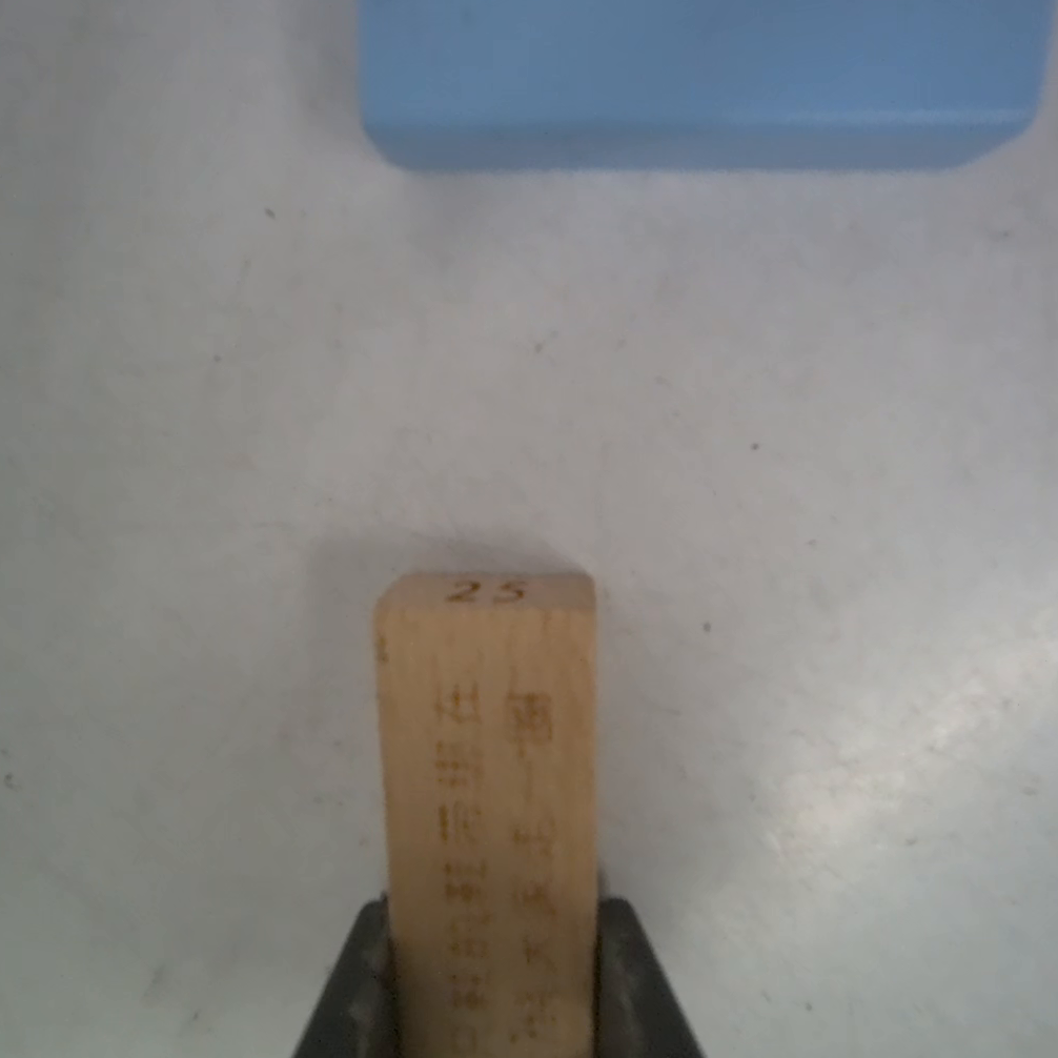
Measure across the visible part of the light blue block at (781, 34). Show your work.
Physical size: about 5.8 cm
Endpoints: (358, 34), (1050, 34)
Size in the image = 1050 - 358 = 692 px
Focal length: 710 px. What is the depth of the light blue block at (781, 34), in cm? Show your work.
Distance = focal length * physical size / size in the image = 710 * 5.8 / 692 = 6.0 cm
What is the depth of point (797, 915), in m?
0.09
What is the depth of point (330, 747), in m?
0.09
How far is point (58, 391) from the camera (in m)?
0.09
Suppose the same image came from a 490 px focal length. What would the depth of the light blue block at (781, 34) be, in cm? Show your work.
Distance = focal length * physical size / size in the image = 490 * 5.8 / 692 = 4.1 cm
